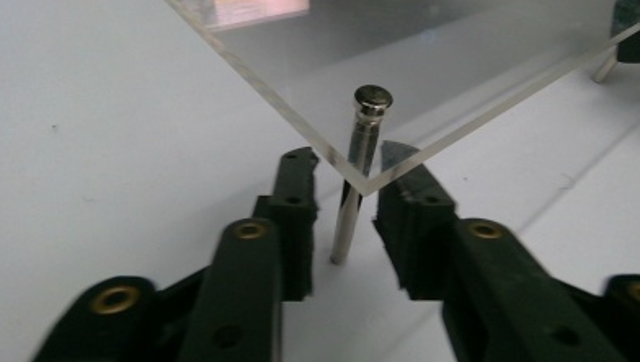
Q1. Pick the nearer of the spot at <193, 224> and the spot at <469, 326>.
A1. the spot at <469, 326>

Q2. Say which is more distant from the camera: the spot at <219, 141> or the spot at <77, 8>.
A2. the spot at <77, 8>

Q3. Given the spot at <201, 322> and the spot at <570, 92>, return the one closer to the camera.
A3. the spot at <201, 322>

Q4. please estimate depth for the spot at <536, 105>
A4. approximately 0.195 metres

